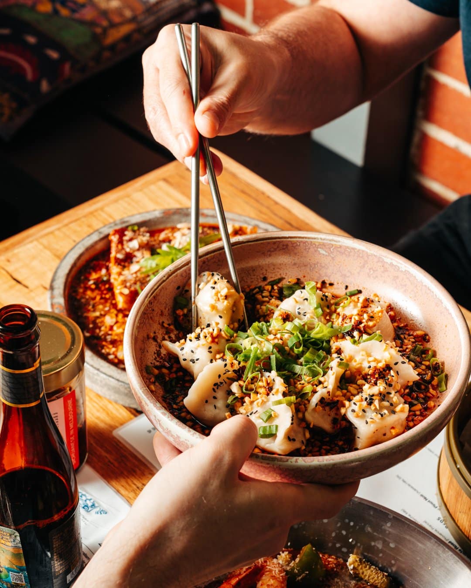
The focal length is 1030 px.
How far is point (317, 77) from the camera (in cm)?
98.3
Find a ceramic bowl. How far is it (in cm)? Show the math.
Location: (90, 248)
Edge pixels: (85, 379), (168, 208)
Size in pixels = √((168 - 85)² + (379 - 208)²) = 190 px
Physical size ≈ 16.1 cm
Distance = focal length × physical size / size in pixels = 1030 × 16.1 / 190 = 87.3 cm
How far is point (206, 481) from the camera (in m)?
0.571
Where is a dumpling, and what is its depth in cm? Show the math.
Location: (376, 359)
Edge pixels: (335, 344), (418, 376)
Size in pixels = √((418 - 335)² + (376 - 344)²) = 89 px
Physical size ≈ 5.6 cm
Distance = focal length × physical size / size in pixels = 1030 × 5.6 / 89 = 64.8 cm
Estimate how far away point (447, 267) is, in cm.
107.8
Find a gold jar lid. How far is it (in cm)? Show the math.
Location: (59, 349)
Edge pixels: (56, 312), (62, 386)
Size in pixels = √((62 - 56)² + (386 - 312)²) = 74 px
Physical size ≈ 4.9 cm
Distance = focal length × physical size / size in pixels = 1030 × 4.9 / 74 = 68.2 cm
